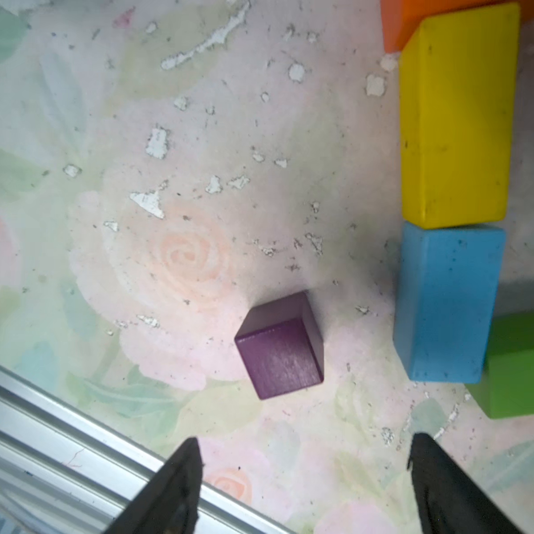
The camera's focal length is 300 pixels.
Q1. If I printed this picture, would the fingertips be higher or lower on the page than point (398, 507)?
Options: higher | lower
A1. higher

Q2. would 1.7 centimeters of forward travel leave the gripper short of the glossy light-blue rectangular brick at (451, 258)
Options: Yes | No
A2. Yes

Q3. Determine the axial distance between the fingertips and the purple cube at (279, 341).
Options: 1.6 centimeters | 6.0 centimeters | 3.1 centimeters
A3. 3.1 centimeters

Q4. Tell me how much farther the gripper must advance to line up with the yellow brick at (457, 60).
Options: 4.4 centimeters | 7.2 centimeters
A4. 4.4 centimeters

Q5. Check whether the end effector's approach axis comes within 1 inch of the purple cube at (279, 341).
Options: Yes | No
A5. Yes

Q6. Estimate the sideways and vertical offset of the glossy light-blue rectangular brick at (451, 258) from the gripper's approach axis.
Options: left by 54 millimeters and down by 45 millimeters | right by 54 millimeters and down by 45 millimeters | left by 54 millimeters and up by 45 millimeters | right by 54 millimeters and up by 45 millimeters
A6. right by 54 millimeters and up by 45 millimeters

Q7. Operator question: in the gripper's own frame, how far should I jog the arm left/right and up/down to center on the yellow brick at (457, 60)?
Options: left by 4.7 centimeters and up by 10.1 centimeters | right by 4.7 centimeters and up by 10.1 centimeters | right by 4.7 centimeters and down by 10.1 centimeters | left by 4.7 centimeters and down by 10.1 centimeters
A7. right by 4.7 centimeters and up by 10.1 centimeters

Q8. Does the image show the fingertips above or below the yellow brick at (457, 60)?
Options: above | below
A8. below

